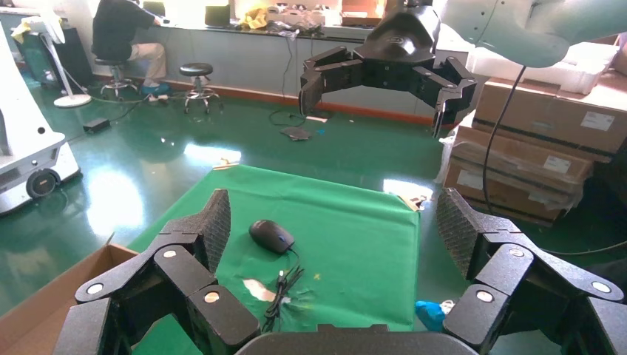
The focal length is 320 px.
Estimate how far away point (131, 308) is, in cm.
9.5
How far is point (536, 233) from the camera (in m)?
1.67
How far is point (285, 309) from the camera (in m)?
0.56
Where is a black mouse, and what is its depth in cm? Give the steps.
Position in the image: (270, 236)
Opposite edges: (253, 223), (288, 248)
Apparent size = √((288 − 253)² + (248 − 223)²) = 43 px
Physical size ≈ 9.1 cm
Depth = focal length × physical size / apparent size = 320 × 9.1 / 43 = 67.7 cm
